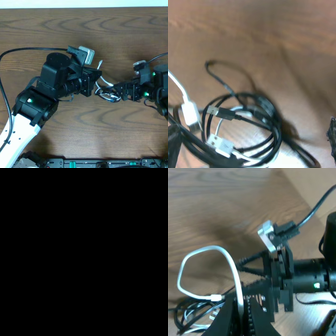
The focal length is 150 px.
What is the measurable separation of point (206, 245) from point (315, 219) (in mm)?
626

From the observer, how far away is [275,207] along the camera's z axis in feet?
2.22

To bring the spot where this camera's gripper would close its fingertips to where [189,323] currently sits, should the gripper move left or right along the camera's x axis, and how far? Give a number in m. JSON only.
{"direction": "left", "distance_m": 0.118}

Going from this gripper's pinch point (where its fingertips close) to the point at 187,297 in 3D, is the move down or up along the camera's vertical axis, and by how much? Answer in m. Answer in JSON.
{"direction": "down", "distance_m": 0.069}

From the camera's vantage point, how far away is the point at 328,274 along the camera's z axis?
23.7 cm

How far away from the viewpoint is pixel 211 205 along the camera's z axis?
491 mm

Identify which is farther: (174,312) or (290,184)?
(290,184)

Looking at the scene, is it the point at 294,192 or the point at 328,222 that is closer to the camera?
the point at 328,222

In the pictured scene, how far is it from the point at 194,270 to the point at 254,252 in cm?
20.6

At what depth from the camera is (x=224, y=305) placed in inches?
3.10

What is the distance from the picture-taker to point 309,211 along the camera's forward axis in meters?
0.82

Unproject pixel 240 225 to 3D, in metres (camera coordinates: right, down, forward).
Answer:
(-0.040, -0.090, 0.518)

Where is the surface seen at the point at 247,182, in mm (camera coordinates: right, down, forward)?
(-18, -304, 658)

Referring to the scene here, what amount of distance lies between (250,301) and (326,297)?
58.6 cm

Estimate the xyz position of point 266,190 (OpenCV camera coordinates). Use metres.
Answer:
(0.067, -0.285, 0.704)

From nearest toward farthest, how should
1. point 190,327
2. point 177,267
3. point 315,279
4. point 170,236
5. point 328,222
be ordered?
point 328,222, point 315,279, point 190,327, point 177,267, point 170,236

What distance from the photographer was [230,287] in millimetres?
401

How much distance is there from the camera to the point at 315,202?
2.718 feet

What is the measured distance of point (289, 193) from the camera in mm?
801

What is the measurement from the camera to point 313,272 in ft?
0.79

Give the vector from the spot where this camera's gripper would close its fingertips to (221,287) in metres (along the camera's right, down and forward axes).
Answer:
(-0.072, 0.058, 0.291)

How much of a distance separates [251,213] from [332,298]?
45.2cm

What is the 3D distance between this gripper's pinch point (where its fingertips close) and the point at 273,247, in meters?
0.14

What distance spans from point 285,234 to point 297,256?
411 mm

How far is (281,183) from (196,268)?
0.66 m

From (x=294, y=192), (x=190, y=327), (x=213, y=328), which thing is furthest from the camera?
(x=294, y=192)

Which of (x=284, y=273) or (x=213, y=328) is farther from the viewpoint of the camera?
(x=284, y=273)
